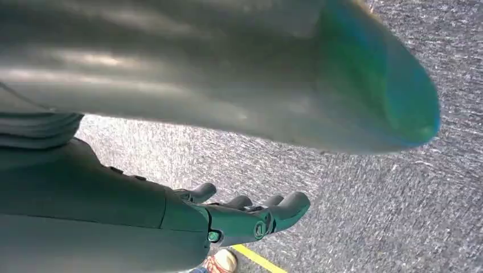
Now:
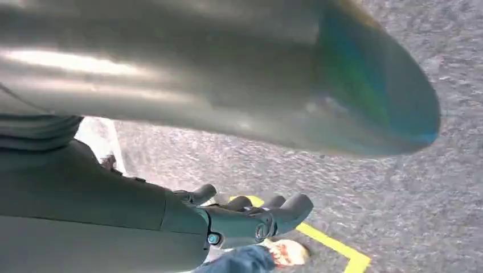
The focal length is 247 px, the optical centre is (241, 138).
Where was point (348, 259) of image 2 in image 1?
out of view
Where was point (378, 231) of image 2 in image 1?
out of view
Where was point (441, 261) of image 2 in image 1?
out of view
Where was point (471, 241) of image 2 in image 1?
out of view
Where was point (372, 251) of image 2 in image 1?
out of view
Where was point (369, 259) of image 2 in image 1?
out of view
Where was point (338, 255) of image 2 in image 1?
out of view
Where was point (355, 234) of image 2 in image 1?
out of view
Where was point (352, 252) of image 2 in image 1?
out of view
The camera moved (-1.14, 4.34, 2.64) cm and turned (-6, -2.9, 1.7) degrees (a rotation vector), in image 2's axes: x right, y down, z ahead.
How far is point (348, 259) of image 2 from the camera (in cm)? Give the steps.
In image 1: out of view, so can't triangulate
Depth by eye ≈ 76.1 cm
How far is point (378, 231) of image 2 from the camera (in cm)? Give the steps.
In image 1: out of view, so can't triangulate
Depth by eye ≈ 66.8 cm
